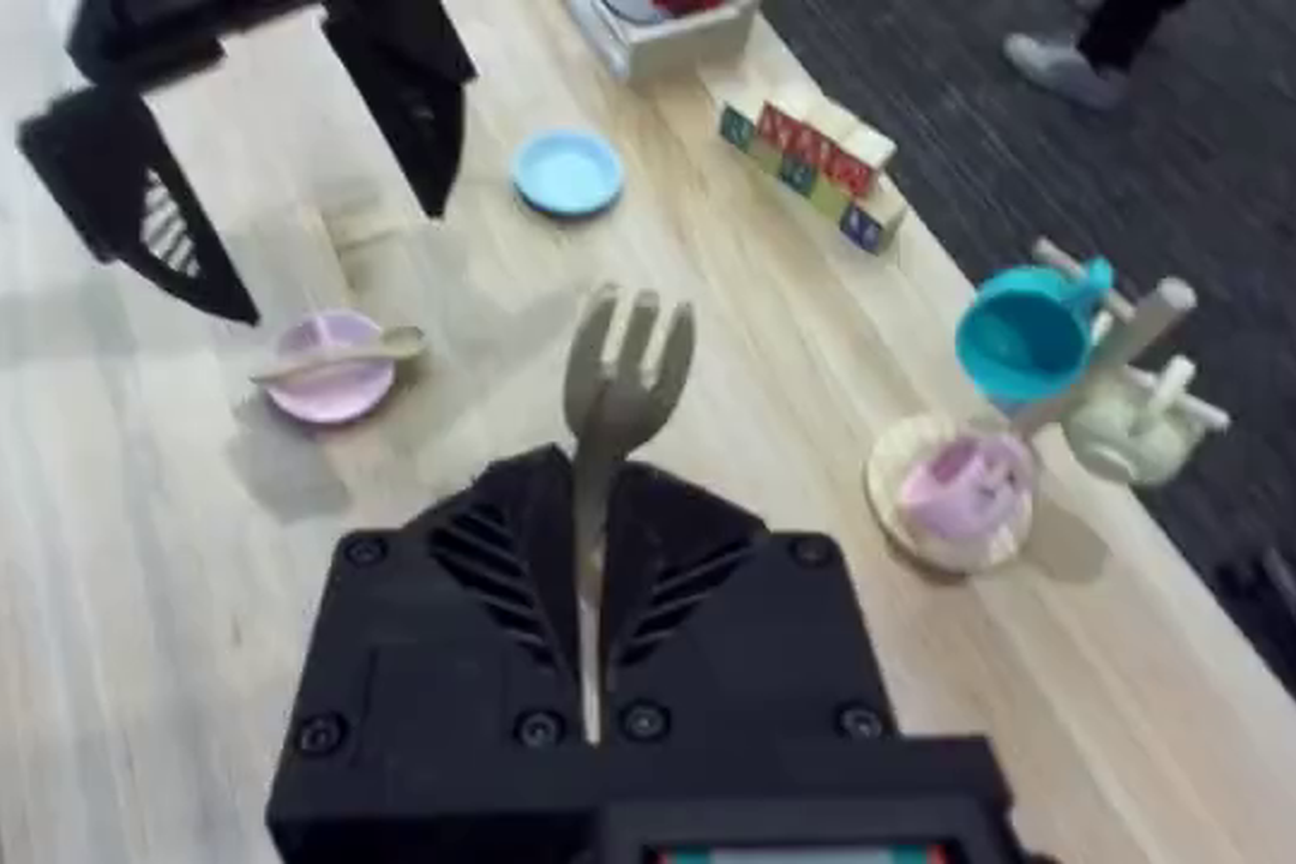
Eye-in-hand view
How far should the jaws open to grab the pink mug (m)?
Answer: ~0.056 metres.
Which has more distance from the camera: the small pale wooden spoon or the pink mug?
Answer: The small pale wooden spoon.
